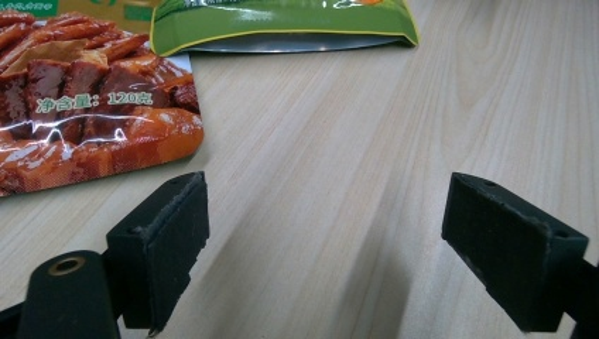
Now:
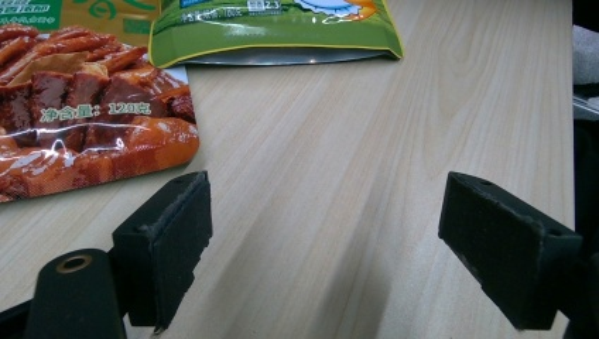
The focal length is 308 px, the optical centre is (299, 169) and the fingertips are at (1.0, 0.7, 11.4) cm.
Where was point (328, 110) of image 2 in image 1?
[340, 100]
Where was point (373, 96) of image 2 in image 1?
[387, 85]
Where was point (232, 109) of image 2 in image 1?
[238, 99]
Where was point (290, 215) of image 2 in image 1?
[300, 211]
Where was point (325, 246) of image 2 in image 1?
[338, 244]
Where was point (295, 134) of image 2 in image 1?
[306, 126]
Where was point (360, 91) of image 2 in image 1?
[374, 79]
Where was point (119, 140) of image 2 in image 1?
[119, 132]
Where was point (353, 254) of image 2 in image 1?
[369, 253]
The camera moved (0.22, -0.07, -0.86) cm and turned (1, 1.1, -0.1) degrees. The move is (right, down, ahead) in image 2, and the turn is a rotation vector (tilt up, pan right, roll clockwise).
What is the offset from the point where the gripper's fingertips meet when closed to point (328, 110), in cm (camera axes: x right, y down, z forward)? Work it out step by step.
Same point in image 1: (340, 100)
Lens distortion: small
With the camera's turn undone = (340, 100) rotated by (-1, -1.1, 0.1) degrees = (334, 106)
Parallax in x = 334 - 328 = 6 px, too small to triangulate
Estimated depth: about 16.5 cm
Right of the camera = (x - centre x) * depth / focal length = (328 - 299) * 16.5 / 308 = 1.6 cm
Down from the camera = (y - centre y) * depth / focal length = (110 - 169) * 16.5 / 308 = -3.2 cm
From the fingertips = (right, down, depth) - fingertips = (1.6, -3.2, 16.5) - (1.0, 0.7, 11.4) = (0.6, -3.9, 5.1) cm
Between the fingers? no
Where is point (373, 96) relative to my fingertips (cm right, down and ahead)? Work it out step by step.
Same point in image 1: (387, 85)
Lens distortion: small
With the camera's turn undone = (387, 85) rotated by (-1, -1.1, 0.1) degrees = (380, 91)
Parallax in x = 380 - 373 = 7 px, too small to triangulate
Estimated depth: about 17.3 cm
Right of the camera = (x - centre x) * depth / focal length = (373 - 299) * 17.3 / 308 = 4.2 cm
Down from the camera = (y - centre y) * depth / focal length = (96 - 169) * 17.3 / 308 = -4.1 cm
From the fingertips = (right, down, depth) - fingertips = (4.2, -4.1, 17.3) - (1.0, 0.7, 11.4) = (3.2, -4.8, 5.9) cm
Between the fingers? no
